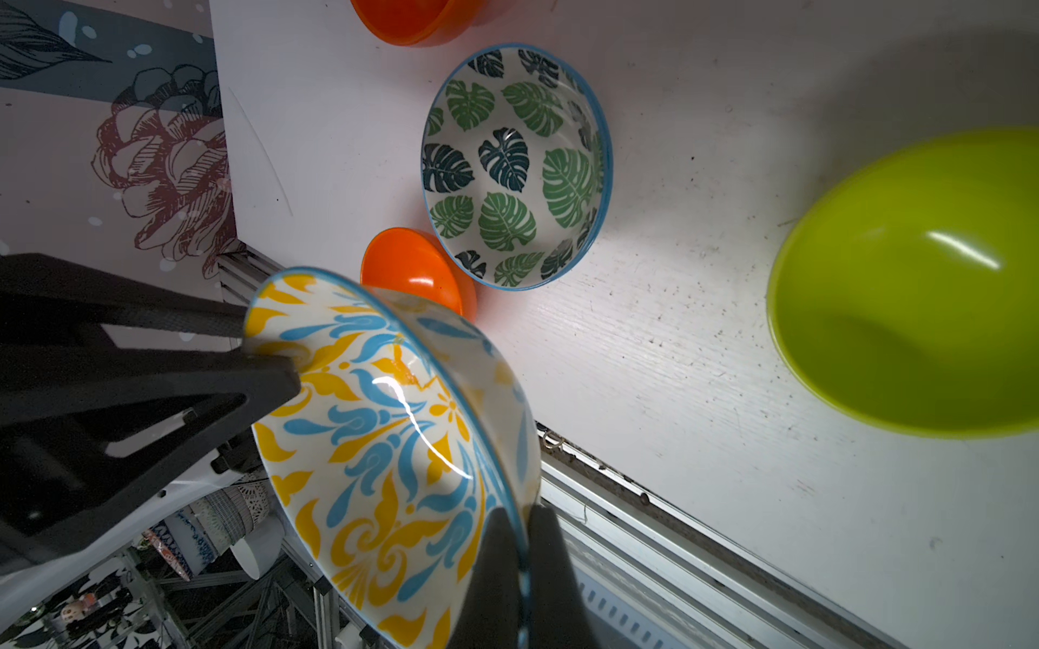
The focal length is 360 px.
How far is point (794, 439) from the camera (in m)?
0.228
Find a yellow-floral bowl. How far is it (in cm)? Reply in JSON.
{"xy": [398, 449], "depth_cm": 14.8}
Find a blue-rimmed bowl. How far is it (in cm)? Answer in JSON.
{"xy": [517, 152], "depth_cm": 23.9}
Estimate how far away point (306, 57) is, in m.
0.344
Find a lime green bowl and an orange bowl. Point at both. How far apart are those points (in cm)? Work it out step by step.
Lime green bowl: at (903, 285), depth ≈ 17.6 cm
Orange bowl: at (406, 262), depth ≈ 30.5 cm
Difference in the image plane ≈ 28.2 cm
Depth difference = 30.5 − 17.6 = 12.9 cm
Distance = √(difference in the image plane² + depth difference²) = √(28.2² + 12.9²) = 31.0 cm
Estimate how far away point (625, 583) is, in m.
0.323
